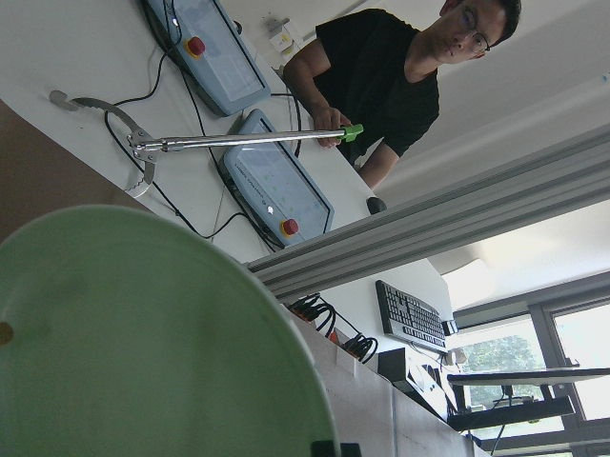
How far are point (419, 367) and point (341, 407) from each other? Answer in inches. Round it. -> It comes to 18 inches.
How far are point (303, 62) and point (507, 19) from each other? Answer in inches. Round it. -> It comes to 23 inches.
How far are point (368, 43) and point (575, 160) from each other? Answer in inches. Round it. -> It comes to 45 inches.
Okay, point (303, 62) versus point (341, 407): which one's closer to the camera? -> Point (341, 407).
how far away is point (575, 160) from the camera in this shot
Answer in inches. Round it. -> It's roughly 14 inches from the lens.
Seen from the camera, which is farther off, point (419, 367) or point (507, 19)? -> point (507, 19)
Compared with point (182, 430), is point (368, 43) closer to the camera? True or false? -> False.
